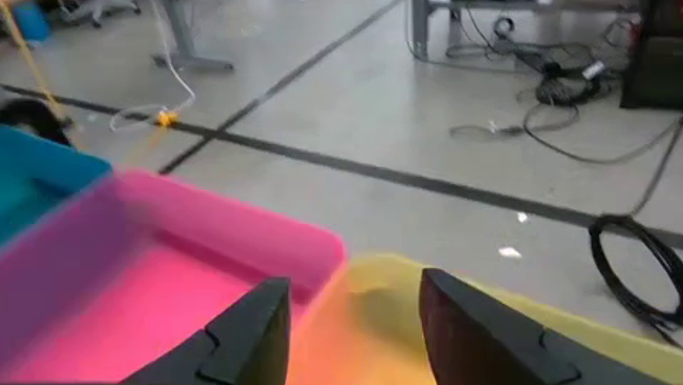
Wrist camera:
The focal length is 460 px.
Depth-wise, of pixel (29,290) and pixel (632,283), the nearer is pixel (29,290).
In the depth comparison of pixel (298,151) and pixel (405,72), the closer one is pixel (298,151).
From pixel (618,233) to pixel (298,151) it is 4.0 feet.
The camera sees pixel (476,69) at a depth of 8.0 feet.
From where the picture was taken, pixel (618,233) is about 4.6 feet away.
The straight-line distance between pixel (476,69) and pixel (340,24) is 3.9 feet.
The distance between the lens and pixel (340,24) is 10.6 feet.
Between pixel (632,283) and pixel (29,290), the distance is 4.6 feet.
